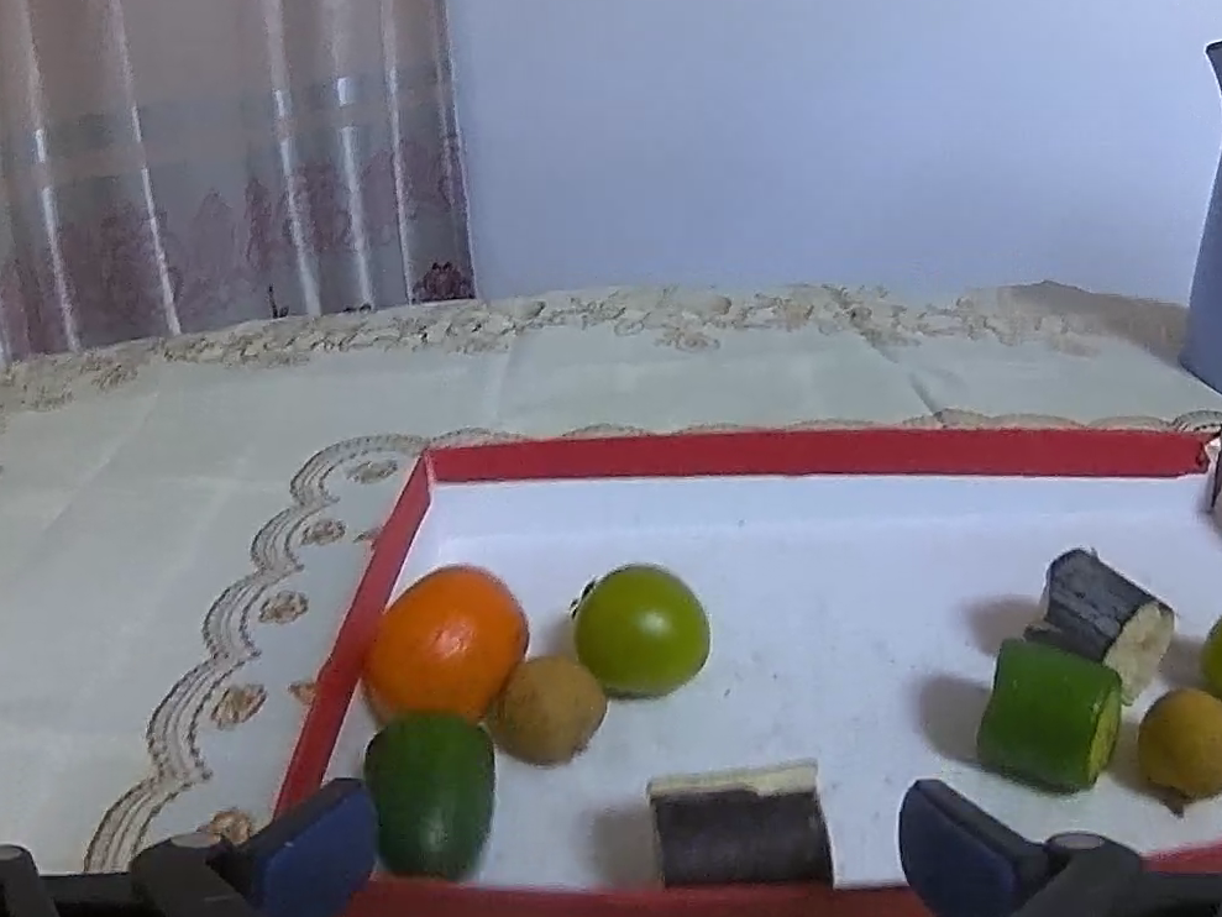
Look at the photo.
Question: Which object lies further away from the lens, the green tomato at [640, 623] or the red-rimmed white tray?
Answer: The red-rimmed white tray.

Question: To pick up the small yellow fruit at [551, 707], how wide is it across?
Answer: 25 millimeters.

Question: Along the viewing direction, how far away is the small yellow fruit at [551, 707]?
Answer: 221 millimeters.

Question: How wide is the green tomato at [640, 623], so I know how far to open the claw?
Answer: 36 millimeters.

